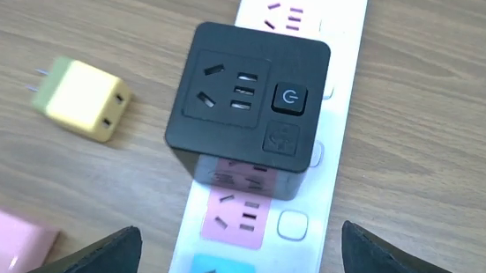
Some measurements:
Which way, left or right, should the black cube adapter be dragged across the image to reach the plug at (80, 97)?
Left

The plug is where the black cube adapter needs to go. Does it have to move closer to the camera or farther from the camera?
Farther

